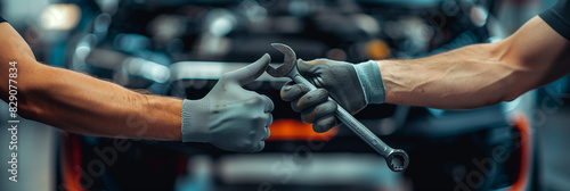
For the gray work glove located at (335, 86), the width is 0.09 m.
